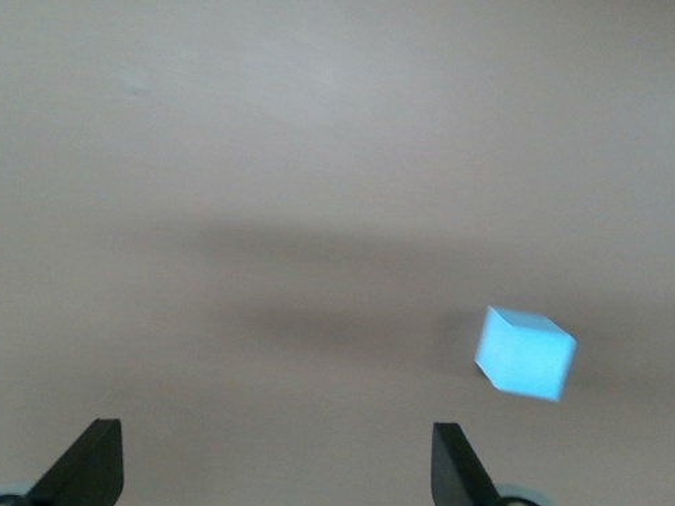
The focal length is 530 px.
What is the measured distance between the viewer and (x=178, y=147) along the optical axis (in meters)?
0.488

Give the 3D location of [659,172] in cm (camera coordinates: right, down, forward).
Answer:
(31.2, -7.8, 51.9)

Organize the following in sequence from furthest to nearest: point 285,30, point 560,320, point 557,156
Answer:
point 560,320 → point 557,156 → point 285,30

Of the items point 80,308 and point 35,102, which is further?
point 80,308

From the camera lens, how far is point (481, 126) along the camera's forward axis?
0.500 metres

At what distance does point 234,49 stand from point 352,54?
10.9 cm

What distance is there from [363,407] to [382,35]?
14.55 inches

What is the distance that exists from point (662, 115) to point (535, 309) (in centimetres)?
22.0

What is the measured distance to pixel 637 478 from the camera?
0.593 meters

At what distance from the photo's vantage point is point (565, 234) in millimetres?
528

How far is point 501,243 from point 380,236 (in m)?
0.120

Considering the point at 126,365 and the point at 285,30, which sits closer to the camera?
the point at 285,30

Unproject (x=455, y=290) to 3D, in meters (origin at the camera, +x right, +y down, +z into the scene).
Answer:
(0.118, 0.038, 0.535)

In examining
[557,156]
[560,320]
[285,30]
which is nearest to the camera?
[285,30]

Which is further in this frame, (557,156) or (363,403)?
(363,403)

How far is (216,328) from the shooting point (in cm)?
52.9

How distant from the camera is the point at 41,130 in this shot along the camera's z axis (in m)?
0.477

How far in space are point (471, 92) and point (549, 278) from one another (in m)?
0.201

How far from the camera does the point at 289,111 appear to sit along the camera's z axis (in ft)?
1.596

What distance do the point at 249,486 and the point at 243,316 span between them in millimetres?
192

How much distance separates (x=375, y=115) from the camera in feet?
1.614

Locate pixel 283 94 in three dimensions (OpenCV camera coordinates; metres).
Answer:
(-0.051, -0.148, 0.483)

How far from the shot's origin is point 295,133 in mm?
491
